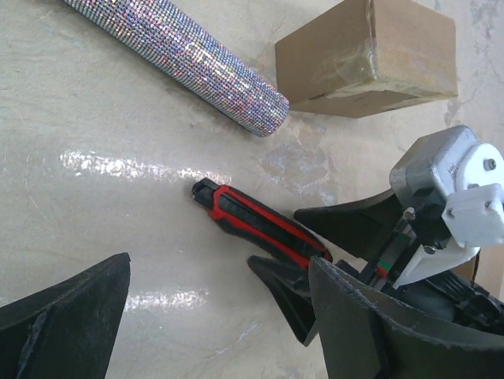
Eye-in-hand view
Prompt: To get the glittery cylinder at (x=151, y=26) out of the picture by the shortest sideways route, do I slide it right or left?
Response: left

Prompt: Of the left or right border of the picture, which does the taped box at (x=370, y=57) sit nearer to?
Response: right

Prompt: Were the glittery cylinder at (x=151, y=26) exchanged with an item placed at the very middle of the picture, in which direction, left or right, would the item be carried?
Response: left

